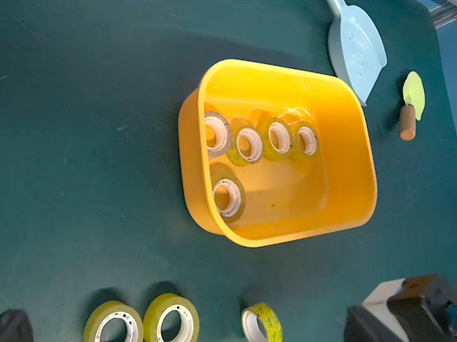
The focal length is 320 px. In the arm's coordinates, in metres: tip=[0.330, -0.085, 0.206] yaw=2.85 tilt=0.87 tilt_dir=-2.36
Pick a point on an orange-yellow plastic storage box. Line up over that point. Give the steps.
Orange-yellow plastic storage box: pixel (344, 139)
Going straight down, the gripper lands at: (69, 250)
Error right in the image ≈ 0.313 m
Error up in the image ≈ 0.112 m
Image right, in the arm's axes = (cos(yaw), sin(yaw)) = (cos(2.85), sin(2.85)) = (-0.958, 0.287)
Image up, in the arm's axes = (-sin(yaw), cos(yaw)) = (-0.287, -0.958)
Move = error right * image right + error up * image up = 0.313 * (-0.958, 0.287) + 0.112 * (-0.287, -0.958) = (-0.332, -0.017) m
Target = tip + move = (0.330, -0.085) + (-0.332, -0.017) = (-0.002, -0.102) m
Length of the move = sqrt((-0.332)^2 + (-0.017)^2) = 0.332 m
Already lined up (within 0.02 m)? 0.332 >= 0.02, so no
